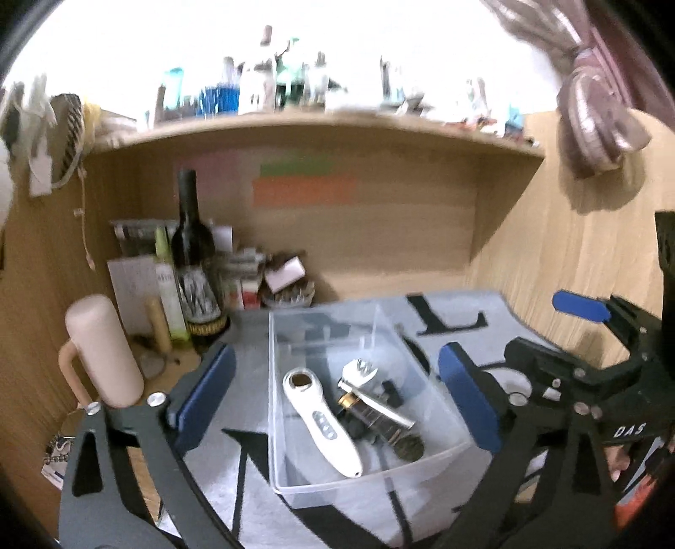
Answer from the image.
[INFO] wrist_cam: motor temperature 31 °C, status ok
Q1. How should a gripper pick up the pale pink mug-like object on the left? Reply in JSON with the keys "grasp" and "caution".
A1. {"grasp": "close gently around the body, keeping clear of the handle", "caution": "keep it upright in case there is something inside, and avoid hitting the items next to it"}

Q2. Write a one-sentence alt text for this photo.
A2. A robot gripper's view of a clear plastic bin holding a few small items on a grey patterned cloth, with a wooden shelf of bottles behind.

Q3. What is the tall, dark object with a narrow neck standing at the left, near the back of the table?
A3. A dark glass bottle

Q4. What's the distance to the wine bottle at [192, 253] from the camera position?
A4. 32.4 cm

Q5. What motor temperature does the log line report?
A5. 31 °C

